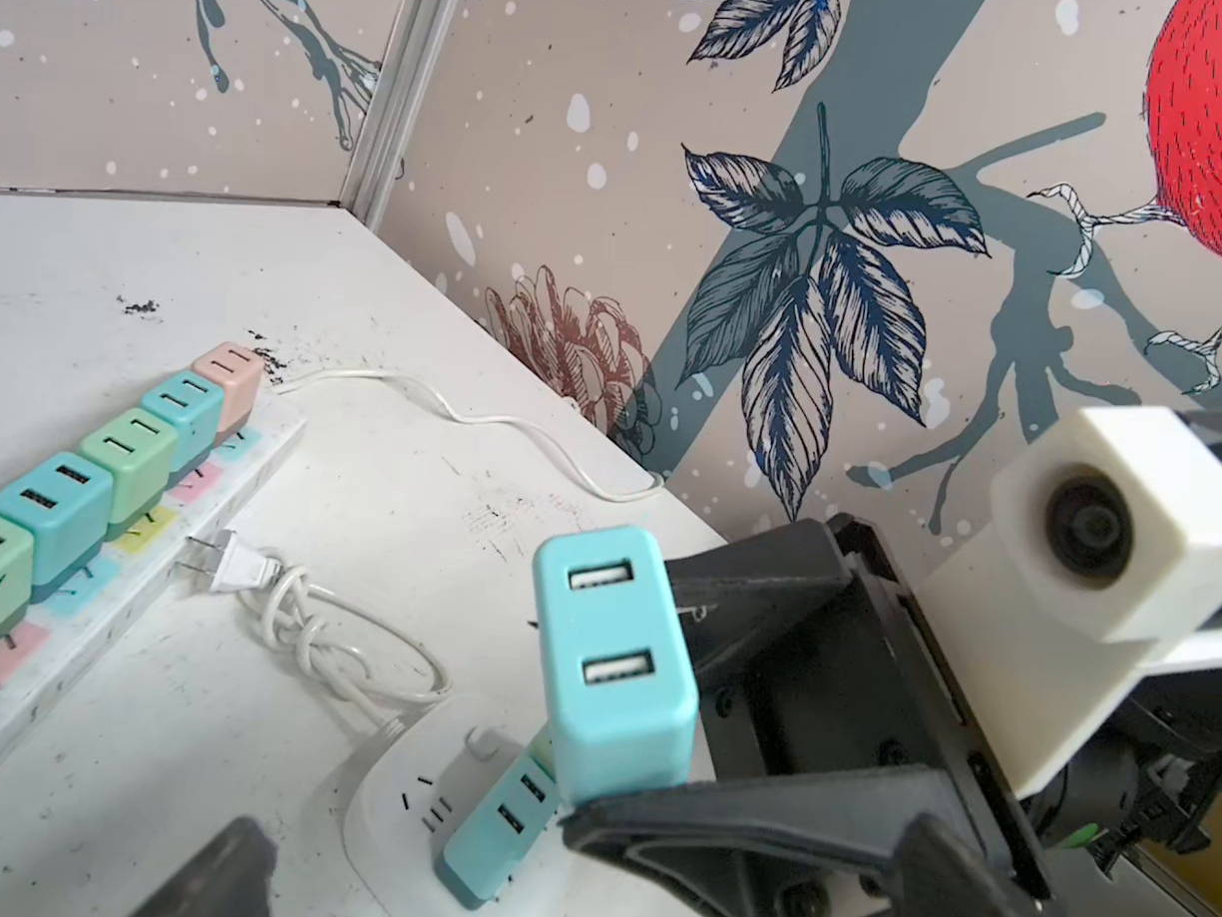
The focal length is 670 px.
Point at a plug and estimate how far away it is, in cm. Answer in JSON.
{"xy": [619, 683], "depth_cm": 11.8}
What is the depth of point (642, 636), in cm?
12.2
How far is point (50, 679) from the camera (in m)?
0.27
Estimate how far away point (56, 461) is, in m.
0.28
